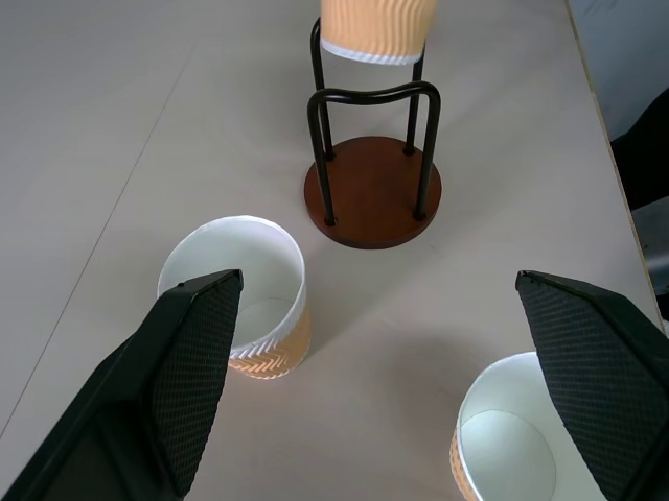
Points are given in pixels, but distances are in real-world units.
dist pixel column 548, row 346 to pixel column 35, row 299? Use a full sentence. Taking depth into account, pixel column 548, row 346 and pixel column 35, row 299 are 34.2 cm apart.
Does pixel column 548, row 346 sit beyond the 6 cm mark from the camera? yep
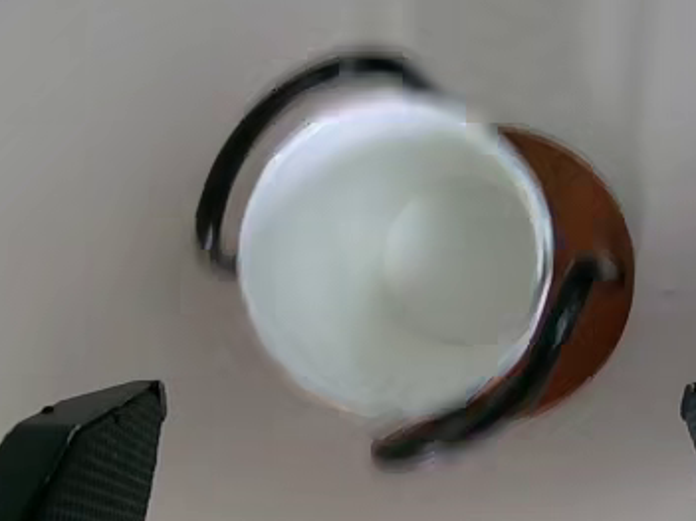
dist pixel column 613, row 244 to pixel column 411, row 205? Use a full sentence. Taking depth into account, pixel column 613, row 244 and pixel column 411, row 205 are 7.2 cm apart.
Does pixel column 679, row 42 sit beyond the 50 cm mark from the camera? nope
